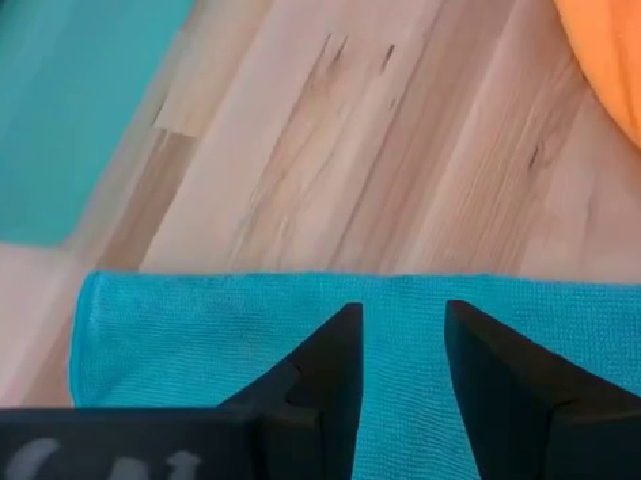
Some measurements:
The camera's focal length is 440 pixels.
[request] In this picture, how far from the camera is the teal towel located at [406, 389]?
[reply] 16.7 cm
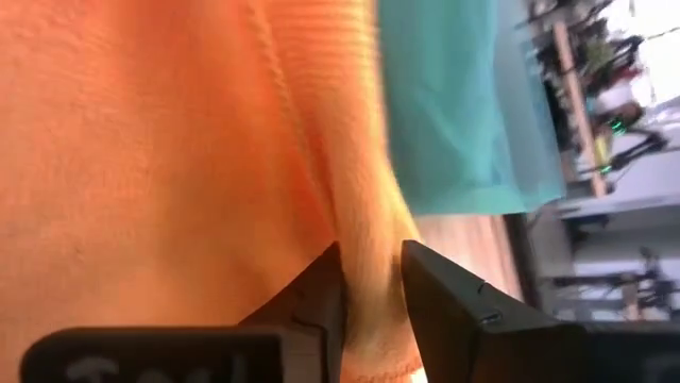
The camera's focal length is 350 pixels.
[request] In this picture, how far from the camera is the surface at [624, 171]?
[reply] 315.0 cm
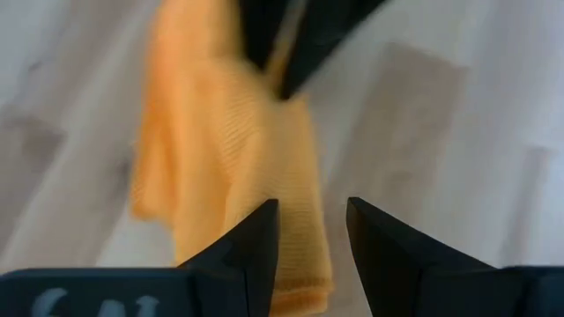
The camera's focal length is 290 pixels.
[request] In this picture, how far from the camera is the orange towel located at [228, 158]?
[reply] 12.3 cm
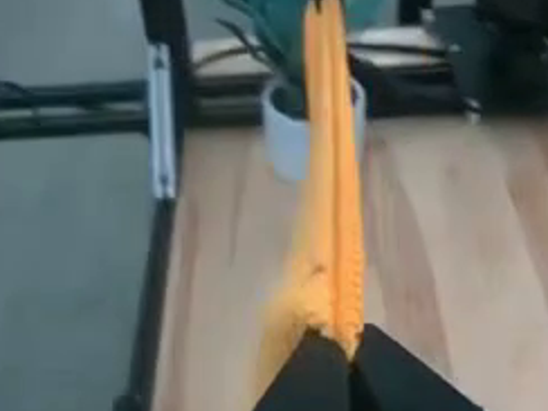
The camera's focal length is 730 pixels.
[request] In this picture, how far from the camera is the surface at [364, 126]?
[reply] 79.1 cm
